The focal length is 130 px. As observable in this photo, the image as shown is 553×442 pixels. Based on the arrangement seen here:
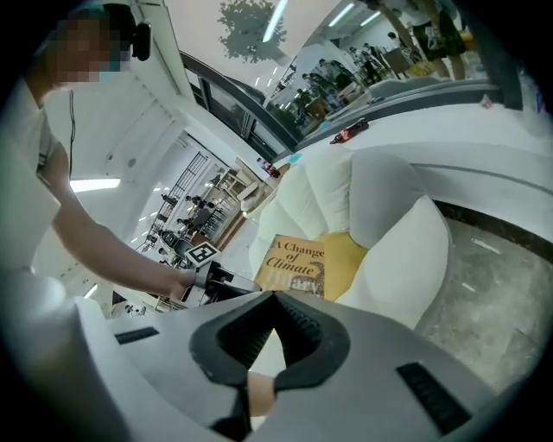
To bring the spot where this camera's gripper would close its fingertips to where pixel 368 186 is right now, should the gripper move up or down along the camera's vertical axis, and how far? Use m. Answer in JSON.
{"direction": "up", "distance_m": 0.170}

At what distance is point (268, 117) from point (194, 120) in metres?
1.42

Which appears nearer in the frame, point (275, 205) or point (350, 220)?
point (350, 220)

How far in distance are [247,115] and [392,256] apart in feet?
5.65

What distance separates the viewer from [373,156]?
1.030 ft

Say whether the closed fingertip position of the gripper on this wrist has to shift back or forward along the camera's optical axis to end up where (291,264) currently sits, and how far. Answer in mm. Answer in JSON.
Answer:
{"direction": "forward", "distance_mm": 212}

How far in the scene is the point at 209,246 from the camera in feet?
0.98

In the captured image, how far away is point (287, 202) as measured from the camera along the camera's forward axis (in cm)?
67.4

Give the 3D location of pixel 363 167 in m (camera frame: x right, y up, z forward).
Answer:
(0.268, 0.178, 0.355)

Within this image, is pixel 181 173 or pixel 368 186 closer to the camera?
pixel 368 186

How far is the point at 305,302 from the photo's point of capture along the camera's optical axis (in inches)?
3.22

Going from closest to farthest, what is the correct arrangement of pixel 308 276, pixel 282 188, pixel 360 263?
1. pixel 308 276
2. pixel 360 263
3. pixel 282 188

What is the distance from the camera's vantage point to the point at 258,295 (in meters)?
0.09

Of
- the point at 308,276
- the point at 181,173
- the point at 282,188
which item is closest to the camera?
the point at 308,276

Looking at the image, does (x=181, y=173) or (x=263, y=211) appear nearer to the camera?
(x=263, y=211)

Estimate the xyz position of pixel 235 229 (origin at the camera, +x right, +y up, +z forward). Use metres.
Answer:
(-0.884, -0.111, 2.590)

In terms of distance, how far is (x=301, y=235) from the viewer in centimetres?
68.9

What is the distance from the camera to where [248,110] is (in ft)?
3.55

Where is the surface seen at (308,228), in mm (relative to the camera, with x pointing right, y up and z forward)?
(148, -23, 655)

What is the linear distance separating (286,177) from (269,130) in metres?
0.95

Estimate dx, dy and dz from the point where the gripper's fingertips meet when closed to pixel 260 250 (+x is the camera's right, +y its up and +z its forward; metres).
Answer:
(-0.097, -0.101, 0.623)

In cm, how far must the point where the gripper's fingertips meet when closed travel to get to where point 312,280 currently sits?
21.0

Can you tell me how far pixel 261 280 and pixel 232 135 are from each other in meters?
2.24

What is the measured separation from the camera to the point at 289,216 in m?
0.70

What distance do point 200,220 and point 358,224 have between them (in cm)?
361.2

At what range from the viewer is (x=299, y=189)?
24.03 inches

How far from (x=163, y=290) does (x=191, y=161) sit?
6140 mm
